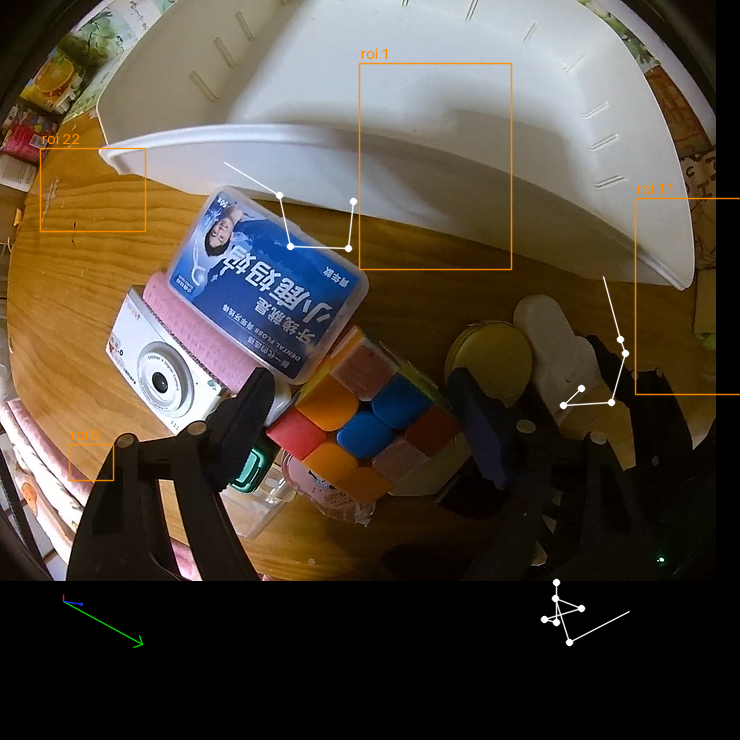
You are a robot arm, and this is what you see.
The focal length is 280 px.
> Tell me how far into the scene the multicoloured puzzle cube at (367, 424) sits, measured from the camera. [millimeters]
The multicoloured puzzle cube at (367, 424) lies at roughly 88 millimetres from the camera.
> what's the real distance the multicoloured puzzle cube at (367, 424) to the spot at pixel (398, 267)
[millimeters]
The straight-line distance between the multicoloured puzzle cube at (367, 424) and the spot at pixel (398, 267) is 82 millimetres.
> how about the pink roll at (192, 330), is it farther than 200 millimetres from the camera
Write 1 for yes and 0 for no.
0
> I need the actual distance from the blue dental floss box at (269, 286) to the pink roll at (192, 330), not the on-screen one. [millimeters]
The distance from the blue dental floss box at (269, 286) to the pink roll at (192, 330) is 51 millimetres.
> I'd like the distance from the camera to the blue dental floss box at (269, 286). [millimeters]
The range from the camera to the blue dental floss box at (269, 286) is 108 millimetres.
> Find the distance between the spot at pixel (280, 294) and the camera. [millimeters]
The estimated depth of the spot at pixel (280, 294) from the camera is 108 millimetres.
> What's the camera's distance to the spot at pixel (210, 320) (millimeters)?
The spot at pixel (210, 320) is at a depth of 110 millimetres.
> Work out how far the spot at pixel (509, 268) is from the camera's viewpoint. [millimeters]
In camera coordinates, the spot at pixel (509, 268) has a depth of 141 millimetres.
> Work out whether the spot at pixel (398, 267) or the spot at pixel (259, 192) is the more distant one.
Comparing the spot at pixel (259, 192) and the spot at pixel (398, 267), the more distant object is the spot at pixel (398, 267).
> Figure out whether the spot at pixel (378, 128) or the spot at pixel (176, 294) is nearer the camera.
Between the spot at pixel (176, 294) and the spot at pixel (378, 128), the lens is nearest to the spot at pixel (176, 294).
